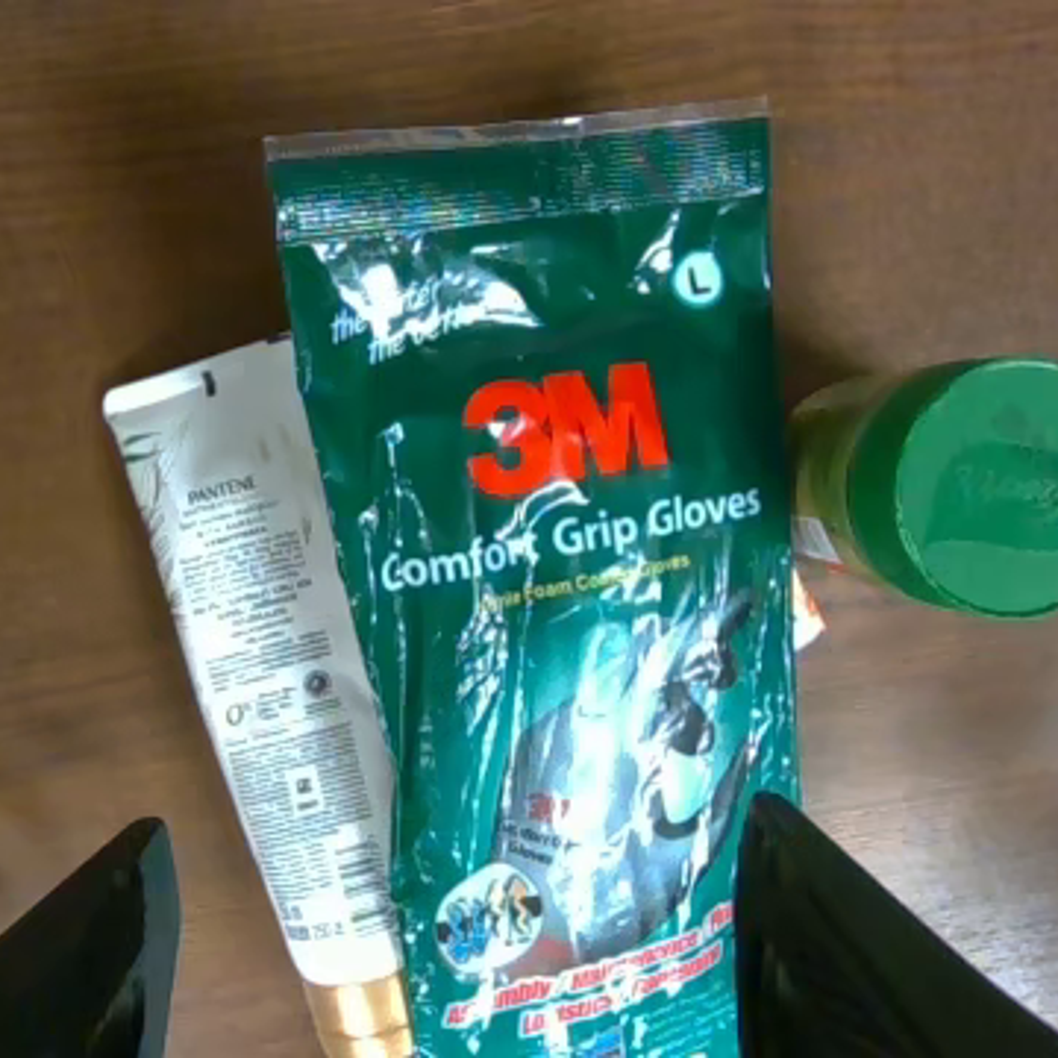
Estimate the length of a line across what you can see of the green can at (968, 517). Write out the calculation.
Actual size ≈ 6.2 cm
Edges: (968, 362), (968, 612)
Apparent size = 612 − 362 = 250 px
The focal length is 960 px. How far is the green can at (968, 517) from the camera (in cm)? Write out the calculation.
Depth = focal length × actual size / apparent size = 960 × 6.2 / 250 = 23.8 cm
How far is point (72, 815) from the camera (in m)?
0.314
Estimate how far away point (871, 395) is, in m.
0.263
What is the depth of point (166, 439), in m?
0.287
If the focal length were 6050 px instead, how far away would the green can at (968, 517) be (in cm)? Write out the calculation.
Depth = focal length × actual size / apparent size = 6050 × 6.2 / 250 = 150.0 cm
